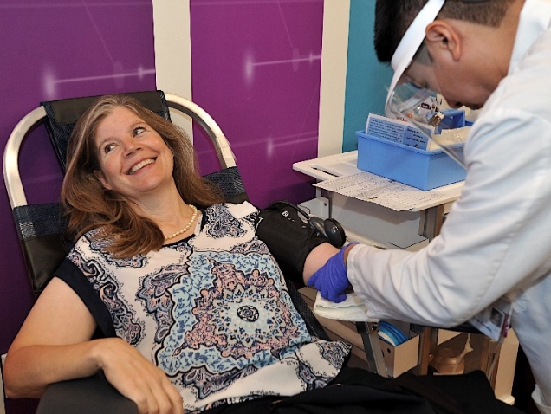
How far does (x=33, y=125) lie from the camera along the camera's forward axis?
1.77 meters

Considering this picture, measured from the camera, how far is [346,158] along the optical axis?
2503 millimetres

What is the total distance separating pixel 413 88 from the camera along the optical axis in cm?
135

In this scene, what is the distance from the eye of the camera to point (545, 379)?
1425 millimetres

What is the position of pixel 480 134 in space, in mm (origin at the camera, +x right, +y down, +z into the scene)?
(355, -125, 1125)

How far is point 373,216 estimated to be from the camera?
87.5 inches

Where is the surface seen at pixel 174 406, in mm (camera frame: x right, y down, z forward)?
(-191, 378, 1237)

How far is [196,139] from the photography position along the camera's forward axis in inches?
88.9

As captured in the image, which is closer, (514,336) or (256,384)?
(256,384)

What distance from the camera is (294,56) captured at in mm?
2413

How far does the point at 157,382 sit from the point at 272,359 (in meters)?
0.40

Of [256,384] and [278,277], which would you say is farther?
[278,277]

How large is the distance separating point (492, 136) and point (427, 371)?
4.26 ft

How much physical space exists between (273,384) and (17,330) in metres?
0.96

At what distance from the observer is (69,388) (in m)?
1.26

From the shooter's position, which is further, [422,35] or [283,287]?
[283,287]

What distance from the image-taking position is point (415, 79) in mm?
1308

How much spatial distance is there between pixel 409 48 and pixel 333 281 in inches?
23.6

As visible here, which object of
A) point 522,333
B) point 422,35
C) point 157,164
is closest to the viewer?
point 422,35

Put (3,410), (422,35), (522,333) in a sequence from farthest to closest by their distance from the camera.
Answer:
(3,410) > (522,333) > (422,35)

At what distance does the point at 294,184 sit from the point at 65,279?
1219mm

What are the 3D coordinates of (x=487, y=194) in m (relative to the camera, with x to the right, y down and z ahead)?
(0.36, -0.02, 1.12)

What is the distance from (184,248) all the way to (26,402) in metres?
0.88
